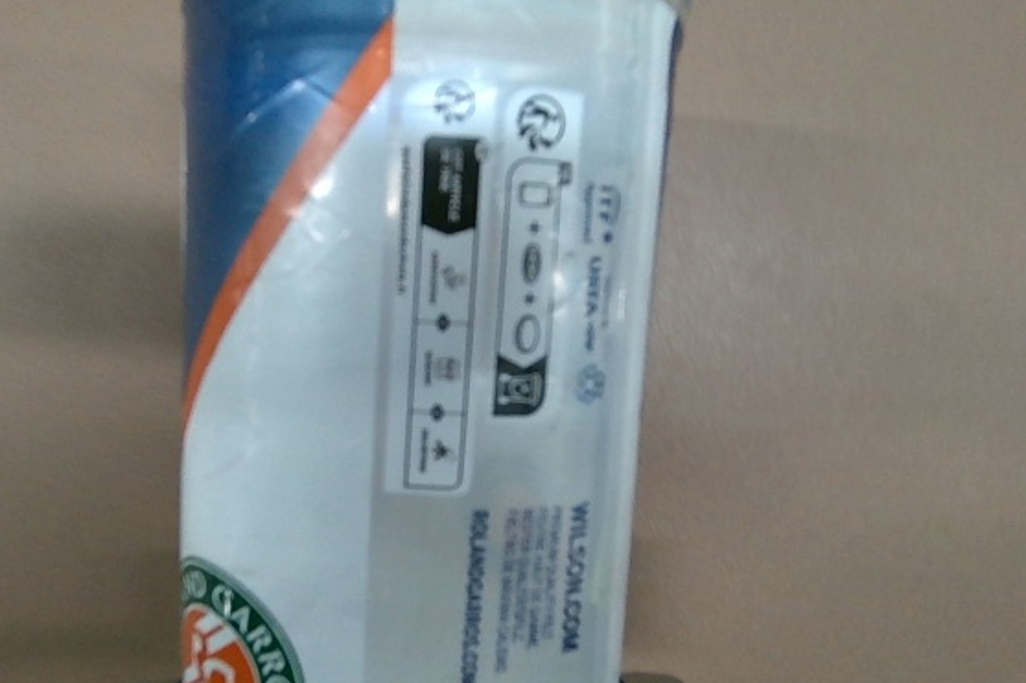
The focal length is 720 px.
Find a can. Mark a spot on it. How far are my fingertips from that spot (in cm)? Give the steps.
Where the fingertips would meet: pixel (410, 626), depth: about 16.4 cm
Can: pixel (430, 105), depth: about 7.9 cm
Forward = object depth - fingertip depth = 7.9 - 16.4 = -8.5 cm
Right of the fingertips: about 0.8 cm
Down from the fingertips: about -8.9 cm
Distance = sqrt(forward^2 + right^2 + down^2) = sqrt((-8.5)^2 + 0.8^2 + (-8.9)^2) = 12.3 cm
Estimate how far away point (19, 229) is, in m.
0.17
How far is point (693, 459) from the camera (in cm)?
17.6
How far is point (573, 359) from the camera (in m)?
0.09
